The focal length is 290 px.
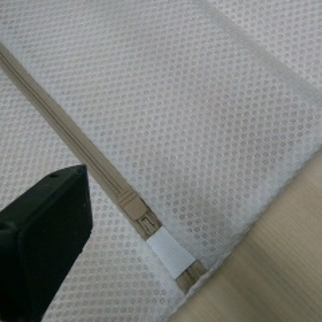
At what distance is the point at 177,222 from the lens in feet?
0.520

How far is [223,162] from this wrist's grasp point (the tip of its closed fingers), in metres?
0.051

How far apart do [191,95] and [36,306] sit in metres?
0.132

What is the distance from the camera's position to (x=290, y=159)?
0.502ft

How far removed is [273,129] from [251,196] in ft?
0.130

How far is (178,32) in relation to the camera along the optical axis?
7.11 inches

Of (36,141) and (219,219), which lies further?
(36,141)

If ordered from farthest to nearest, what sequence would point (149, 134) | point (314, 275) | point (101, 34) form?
1. point (101, 34)
2. point (149, 134)
3. point (314, 275)

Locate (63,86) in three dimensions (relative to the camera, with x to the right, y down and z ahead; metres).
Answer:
(-0.059, -0.046, 0.187)

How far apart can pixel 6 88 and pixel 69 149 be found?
2.45 inches

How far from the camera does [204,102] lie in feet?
0.551

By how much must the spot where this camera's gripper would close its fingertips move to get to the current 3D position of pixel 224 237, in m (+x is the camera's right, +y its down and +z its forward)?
(0.013, 0.035, 0.041)

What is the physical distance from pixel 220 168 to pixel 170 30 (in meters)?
0.093

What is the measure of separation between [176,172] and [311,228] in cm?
7.8

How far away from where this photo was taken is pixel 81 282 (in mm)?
162

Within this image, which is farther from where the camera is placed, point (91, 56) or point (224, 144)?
point (91, 56)

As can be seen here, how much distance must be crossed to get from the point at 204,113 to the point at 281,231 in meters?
0.077

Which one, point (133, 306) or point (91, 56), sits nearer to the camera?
point (133, 306)

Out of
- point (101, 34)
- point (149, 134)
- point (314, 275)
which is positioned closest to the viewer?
point (314, 275)

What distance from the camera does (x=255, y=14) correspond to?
17.4cm

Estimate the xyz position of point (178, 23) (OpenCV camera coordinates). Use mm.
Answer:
(12, -86, 182)

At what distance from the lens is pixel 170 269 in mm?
155

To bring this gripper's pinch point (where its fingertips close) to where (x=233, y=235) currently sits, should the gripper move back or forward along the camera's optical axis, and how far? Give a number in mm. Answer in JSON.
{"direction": "forward", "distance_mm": 40}

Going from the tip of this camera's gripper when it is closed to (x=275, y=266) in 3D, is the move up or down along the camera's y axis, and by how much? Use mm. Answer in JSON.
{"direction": "down", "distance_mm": 48}

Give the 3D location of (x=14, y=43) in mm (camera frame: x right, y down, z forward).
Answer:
(-96, -77, 202)

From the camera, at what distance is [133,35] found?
0.610 ft

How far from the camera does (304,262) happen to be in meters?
0.142
